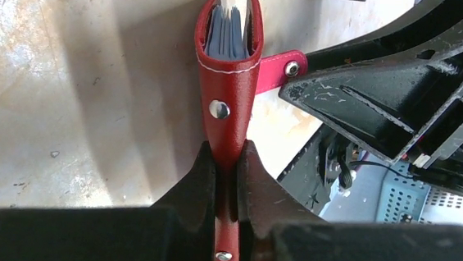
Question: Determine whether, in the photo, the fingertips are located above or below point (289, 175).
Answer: Above

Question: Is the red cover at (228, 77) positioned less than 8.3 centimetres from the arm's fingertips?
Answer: Yes

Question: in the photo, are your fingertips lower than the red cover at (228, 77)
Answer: Yes

